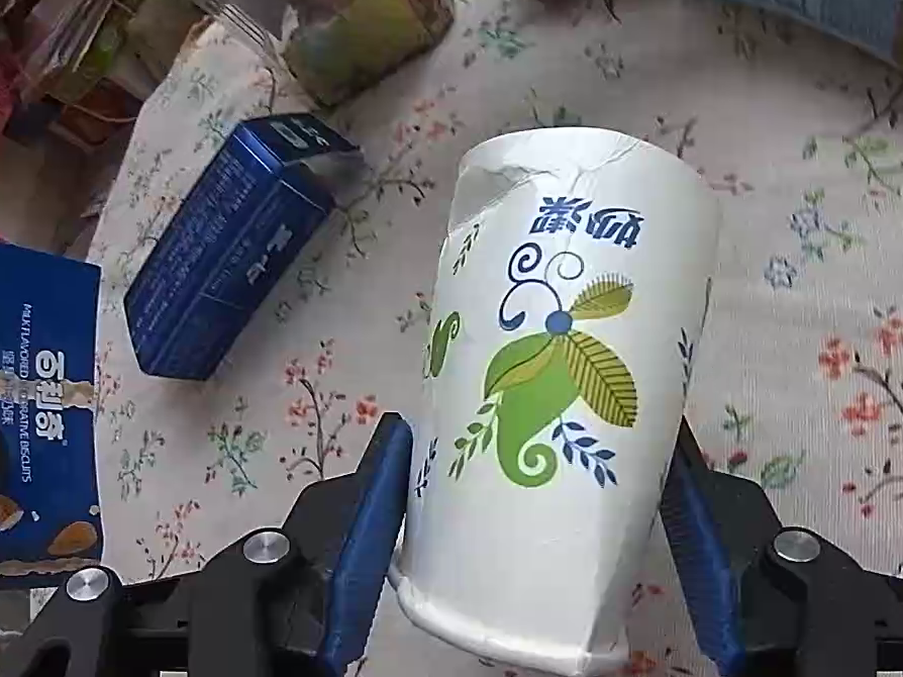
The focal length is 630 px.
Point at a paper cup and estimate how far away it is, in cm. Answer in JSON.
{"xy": [577, 257], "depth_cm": 8.8}
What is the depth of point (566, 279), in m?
0.087
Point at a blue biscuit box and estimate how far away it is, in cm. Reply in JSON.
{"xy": [252, 211], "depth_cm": 23.3}
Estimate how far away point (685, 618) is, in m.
0.148
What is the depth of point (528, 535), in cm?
7.7
